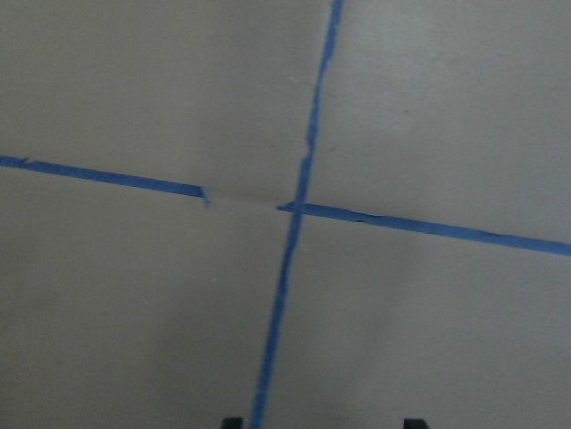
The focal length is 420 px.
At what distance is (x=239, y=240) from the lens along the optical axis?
14.84 inches

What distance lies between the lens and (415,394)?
1.152ft

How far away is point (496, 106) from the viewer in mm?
375

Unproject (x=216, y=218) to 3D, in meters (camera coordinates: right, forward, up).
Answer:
(-0.063, 0.381, -0.003)

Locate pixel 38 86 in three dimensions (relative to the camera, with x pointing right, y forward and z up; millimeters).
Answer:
(-243, 408, 126)

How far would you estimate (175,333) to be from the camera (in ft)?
1.22

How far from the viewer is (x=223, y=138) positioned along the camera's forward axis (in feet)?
1.28

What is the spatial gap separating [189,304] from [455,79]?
0.32 metres

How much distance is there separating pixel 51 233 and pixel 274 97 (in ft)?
0.80

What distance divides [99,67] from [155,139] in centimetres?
9.4

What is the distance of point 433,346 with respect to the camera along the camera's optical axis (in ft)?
1.16

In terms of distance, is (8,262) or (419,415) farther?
(8,262)

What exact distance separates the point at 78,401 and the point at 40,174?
21.1 centimetres

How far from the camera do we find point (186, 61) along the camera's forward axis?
401mm

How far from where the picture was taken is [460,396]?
0.35 m

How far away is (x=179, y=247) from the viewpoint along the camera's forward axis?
1.246 ft

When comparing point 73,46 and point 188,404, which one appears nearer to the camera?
point 188,404

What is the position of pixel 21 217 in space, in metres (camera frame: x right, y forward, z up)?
(-0.250, 0.393, -0.003)

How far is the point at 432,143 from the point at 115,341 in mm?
335

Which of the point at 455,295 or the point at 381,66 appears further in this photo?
the point at 381,66

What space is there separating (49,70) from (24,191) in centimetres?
12.1
